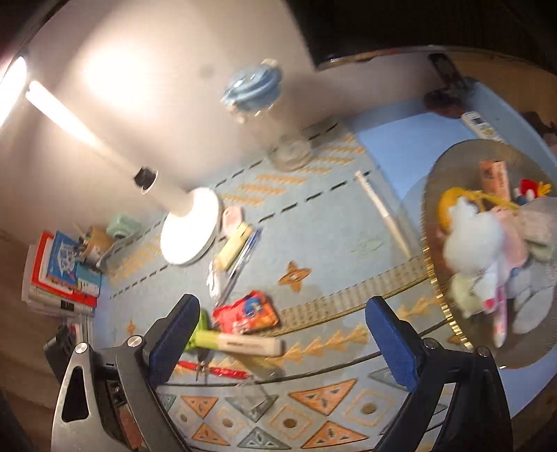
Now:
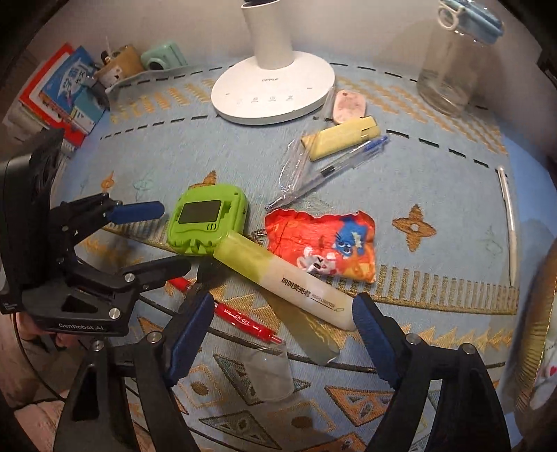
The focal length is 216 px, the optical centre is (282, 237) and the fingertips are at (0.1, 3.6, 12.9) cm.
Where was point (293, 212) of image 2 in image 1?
[222, 308]
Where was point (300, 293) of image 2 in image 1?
[239, 347]
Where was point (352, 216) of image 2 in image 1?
[248, 295]
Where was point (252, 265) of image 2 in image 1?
[213, 342]
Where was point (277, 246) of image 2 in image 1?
[223, 328]
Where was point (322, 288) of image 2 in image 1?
[248, 339]
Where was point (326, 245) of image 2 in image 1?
[240, 317]
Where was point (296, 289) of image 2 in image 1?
[236, 345]
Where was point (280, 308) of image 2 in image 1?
[240, 358]
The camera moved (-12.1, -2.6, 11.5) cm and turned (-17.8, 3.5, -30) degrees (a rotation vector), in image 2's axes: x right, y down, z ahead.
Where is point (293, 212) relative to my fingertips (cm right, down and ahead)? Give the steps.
Match in image 1: (222, 308)
Lens distortion: too large to triangulate
Depth by eye ≈ 15.9 cm
Right of the camera = (x − centre x) × depth ÷ focal length = (293 − 282) × 15.9 ÷ 216 = 0.8 cm
Down from the camera = (y − centre y) × depth ÷ focal length = (212 − 237) × 15.9 ÷ 216 = -1.8 cm
From the fingertips = (right, down, depth) − fingertips = (0.8, -1.8, 15.9) − (0.1, 3.6, 12.9) = (0.7, -5.4, 3.0) cm
Between the fingers? no
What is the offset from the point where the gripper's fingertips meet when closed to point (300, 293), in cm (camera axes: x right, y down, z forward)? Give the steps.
Match in image 1: (239, 347)
Lens distortion: too large to triangulate
Depth by eye ≈ 14.1 cm
Right of the camera = (x − centre x) × depth ÷ focal length = (300 − 282) × 14.1 ÷ 216 = 1.2 cm
Down from the camera = (y − centre y) × depth ÷ focal length = (293 − 237) × 14.1 ÷ 216 = 3.7 cm
From the fingertips = (right, down, depth) − fingertips = (1.2, 3.7, 14.1) − (0.1, 3.6, 12.9) = (1.1, 0.1, 1.2) cm
Between the fingers? maybe
